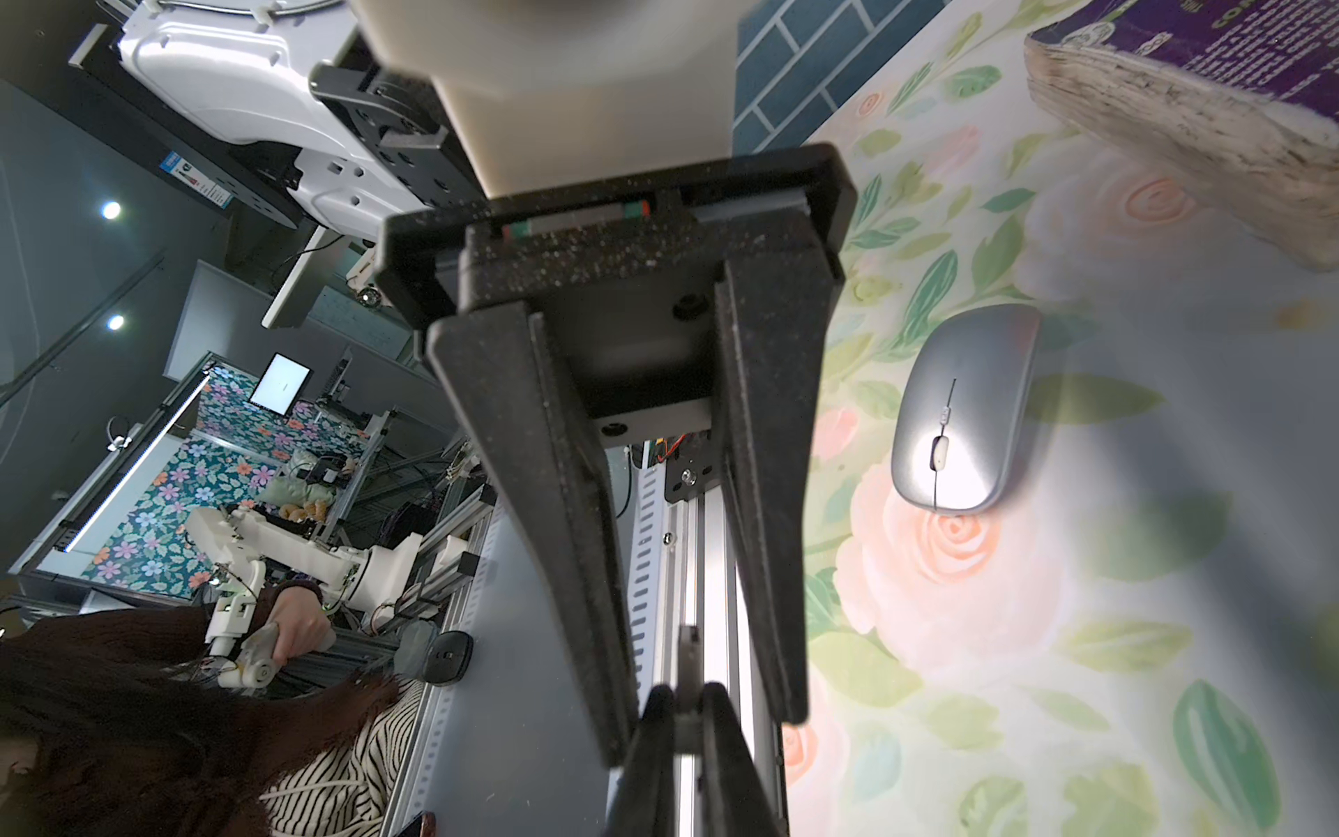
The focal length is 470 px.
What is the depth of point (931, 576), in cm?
23.5
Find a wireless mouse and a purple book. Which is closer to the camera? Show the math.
Wireless mouse: pixel (964, 406), depth ~ 23.7 cm
Purple book: pixel (1196, 107), depth ~ 21.3 cm
Comparison: 21.3 < 23.7
Answer: purple book
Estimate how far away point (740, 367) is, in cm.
8.3
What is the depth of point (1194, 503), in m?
0.18
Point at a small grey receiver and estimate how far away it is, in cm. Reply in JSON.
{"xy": [686, 656], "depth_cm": 9.6}
